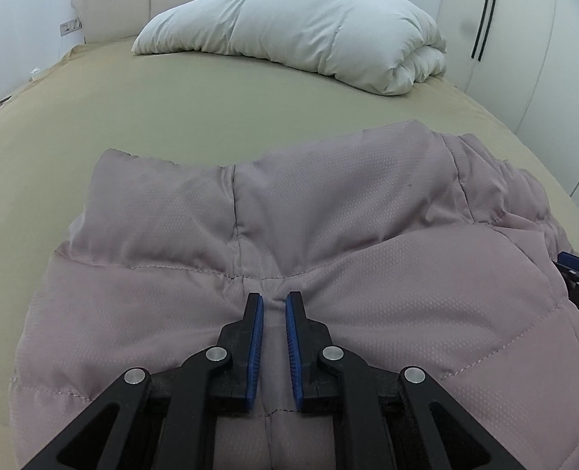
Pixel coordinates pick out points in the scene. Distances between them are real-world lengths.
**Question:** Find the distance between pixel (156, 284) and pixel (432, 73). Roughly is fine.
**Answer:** 964 mm

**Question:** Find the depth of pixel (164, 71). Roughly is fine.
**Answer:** 451 mm

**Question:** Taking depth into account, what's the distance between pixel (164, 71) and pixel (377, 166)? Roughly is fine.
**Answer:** 547 mm

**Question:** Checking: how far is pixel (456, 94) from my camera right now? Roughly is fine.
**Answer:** 641 mm

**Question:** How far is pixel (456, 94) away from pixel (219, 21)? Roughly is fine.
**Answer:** 732 mm

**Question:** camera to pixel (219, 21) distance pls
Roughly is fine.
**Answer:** 463 mm

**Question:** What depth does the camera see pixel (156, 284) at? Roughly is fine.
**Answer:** 111 mm

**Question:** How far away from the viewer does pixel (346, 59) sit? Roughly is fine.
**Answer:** 411 mm

